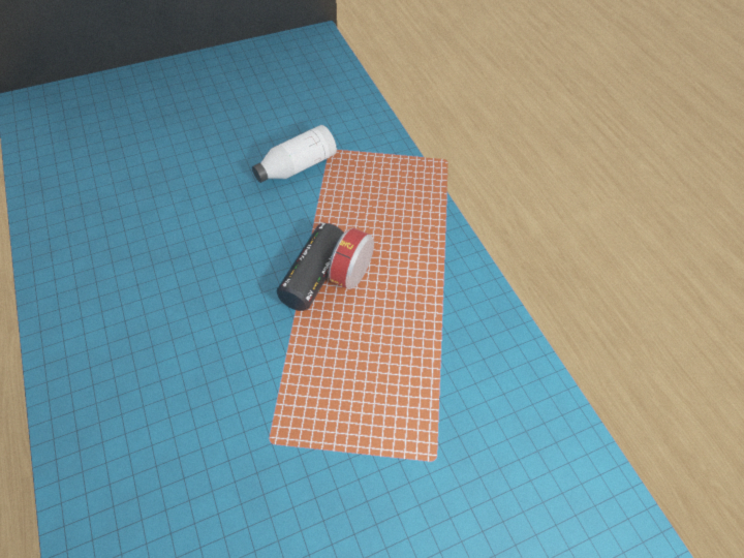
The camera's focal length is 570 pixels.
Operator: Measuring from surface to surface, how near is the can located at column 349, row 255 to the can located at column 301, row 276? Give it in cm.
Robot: approximately 0.5 cm
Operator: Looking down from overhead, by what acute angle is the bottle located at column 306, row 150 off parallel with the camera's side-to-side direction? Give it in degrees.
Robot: approximately 37 degrees
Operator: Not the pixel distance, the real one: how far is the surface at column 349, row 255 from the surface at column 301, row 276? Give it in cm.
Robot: approximately 7.5 cm
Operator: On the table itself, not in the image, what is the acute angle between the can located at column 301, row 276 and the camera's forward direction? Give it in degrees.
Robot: approximately 22 degrees
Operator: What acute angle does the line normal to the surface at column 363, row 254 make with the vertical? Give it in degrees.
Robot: approximately 88 degrees
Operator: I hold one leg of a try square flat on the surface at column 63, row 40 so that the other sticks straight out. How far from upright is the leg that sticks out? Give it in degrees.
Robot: approximately 90 degrees
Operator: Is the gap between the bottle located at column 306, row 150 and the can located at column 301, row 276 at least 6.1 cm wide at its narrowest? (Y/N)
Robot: Y
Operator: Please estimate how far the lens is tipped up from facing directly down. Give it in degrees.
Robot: approximately 34 degrees
